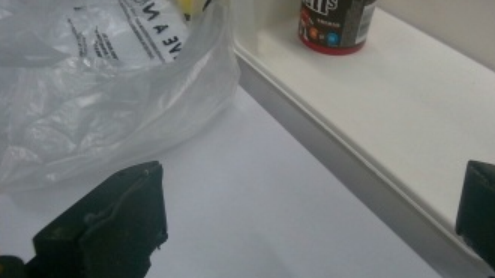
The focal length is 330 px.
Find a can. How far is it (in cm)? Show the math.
Location: (338, 11)
Opposite edges: (300, 15), (372, 15)
Size in the image = 372 - 300 = 72 px
True size ≈ 6.0 cm
Distance from the camera = focal length · true size / size in the image = 330 · 6.0 / 72 = 27.5 cm
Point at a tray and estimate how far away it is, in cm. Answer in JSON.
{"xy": [431, 104], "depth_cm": 26.1}
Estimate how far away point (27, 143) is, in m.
0.165
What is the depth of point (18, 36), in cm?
22.5
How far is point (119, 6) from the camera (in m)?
0.311
